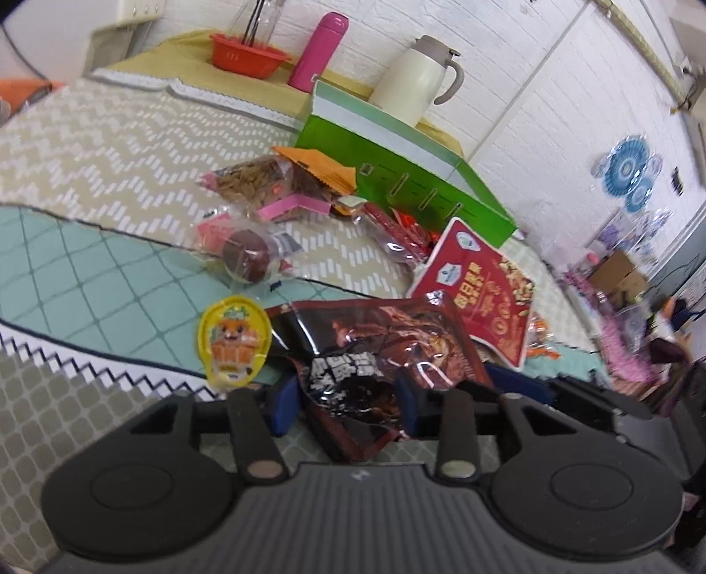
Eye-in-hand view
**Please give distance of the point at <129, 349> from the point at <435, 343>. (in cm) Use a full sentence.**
The Euclidean distance from the point at <129, 349> to the point at <435, 343> measures 17.1 cm.

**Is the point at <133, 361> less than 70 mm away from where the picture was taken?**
no

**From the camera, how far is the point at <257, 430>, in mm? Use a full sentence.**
From the viewpoint of this photo, the point at <257, 430> is 74 mm away.

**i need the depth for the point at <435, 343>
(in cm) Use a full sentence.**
The point at <435, 343> has a depth from the camera of 20.0 cm.

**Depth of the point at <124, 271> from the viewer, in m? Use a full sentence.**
The distance between the lens and the point at <124, 271> is 0.145 m.

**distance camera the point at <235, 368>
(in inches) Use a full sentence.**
The camera is separated from the point at <235, 368> by 5.6 in.

